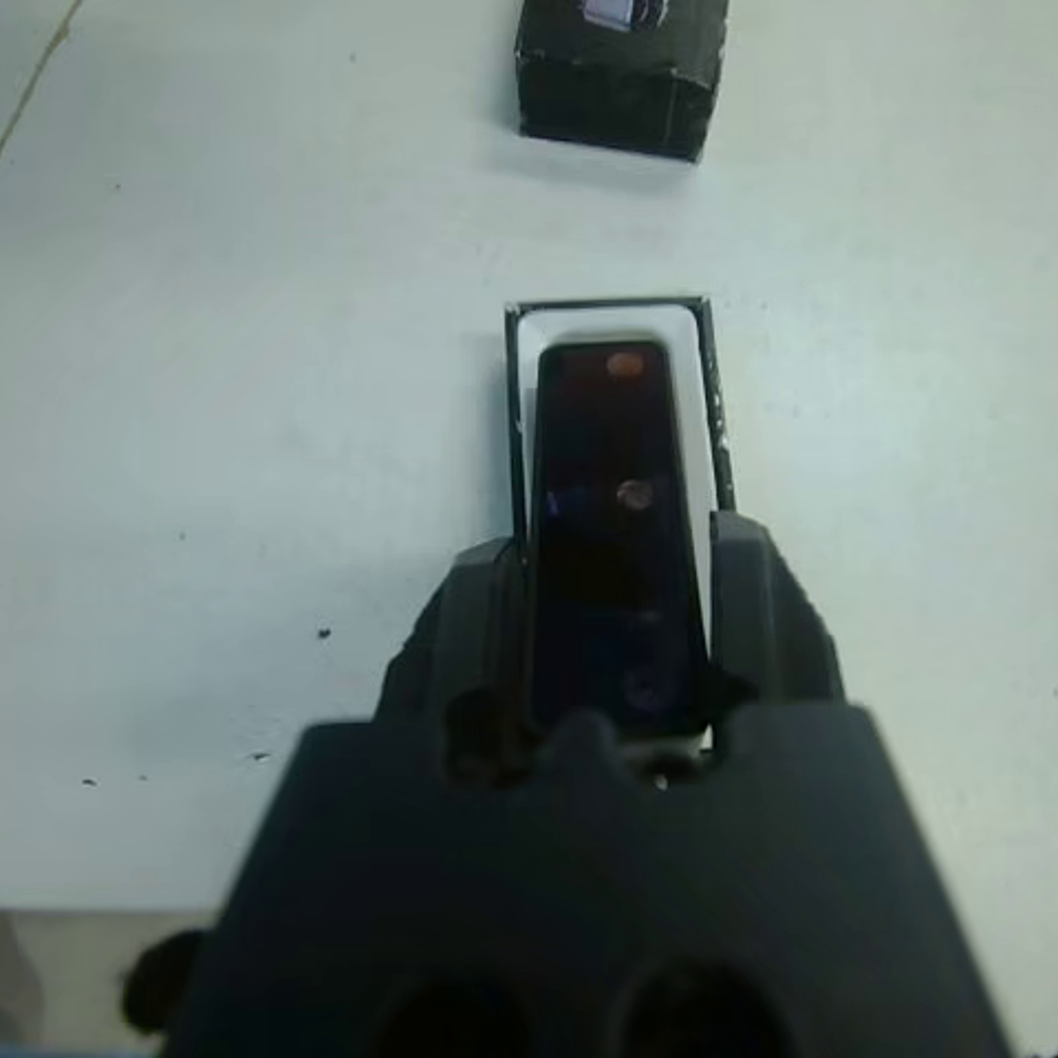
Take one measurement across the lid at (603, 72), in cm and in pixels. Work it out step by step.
True size ≈ 5.3 cm
Edge pixels: (517, 65), (719, 82)
Apparent size = √((719 − 517)² + (82 − 65)²) = 203 px
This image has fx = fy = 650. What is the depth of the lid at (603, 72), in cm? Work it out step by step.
Distance from the camera = focal length × true size / apparent size = 650 × 5.3 / 203 = 17.0 cm
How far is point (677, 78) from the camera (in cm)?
16.9
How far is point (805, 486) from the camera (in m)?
0.172
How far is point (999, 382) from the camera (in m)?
0.183
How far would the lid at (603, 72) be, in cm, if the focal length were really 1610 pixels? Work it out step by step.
Distance from the camera = focal length × true size / apparent size = 1610 × 5.3 / 203 = 42.0 cm
